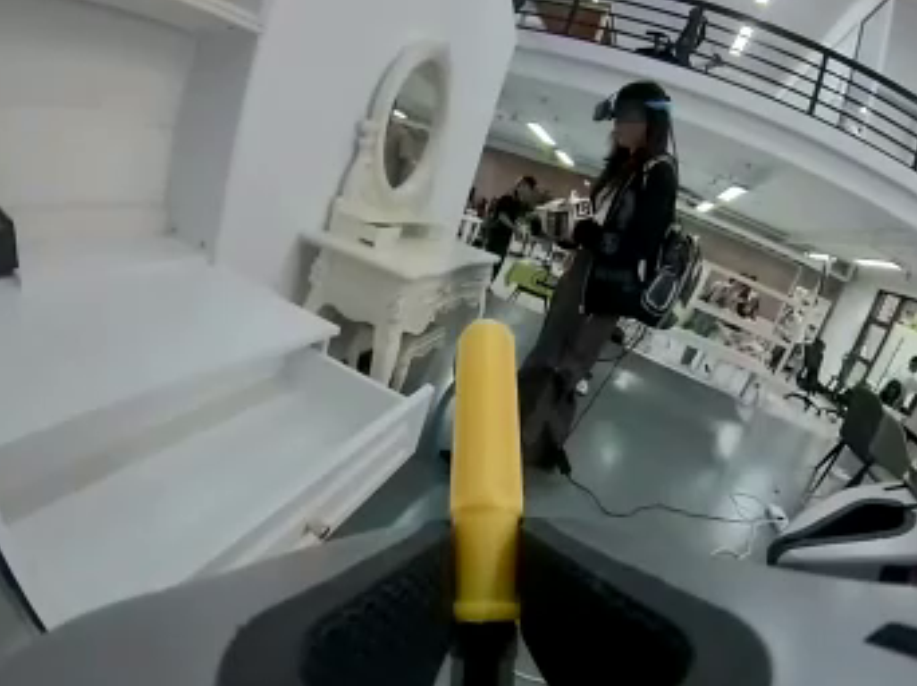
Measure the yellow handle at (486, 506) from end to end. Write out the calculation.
Physical size ≈ 9.0 cm
Edge pixels: (486, 322), (486, 620)
Size in the image = 620 − 322 = 298 px
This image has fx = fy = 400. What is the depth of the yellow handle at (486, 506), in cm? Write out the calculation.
Depth = focal length × physical size / size in the image = 400 × 9.0 / 298 = 12.1 cm
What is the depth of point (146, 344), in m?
0.456
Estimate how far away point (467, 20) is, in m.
1.634
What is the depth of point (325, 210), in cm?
136.8
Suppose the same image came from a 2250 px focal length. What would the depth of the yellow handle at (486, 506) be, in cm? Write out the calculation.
Depth = focal length × physical size / size in the image = 2250 × 9.0 / 298 = 68.0 cm
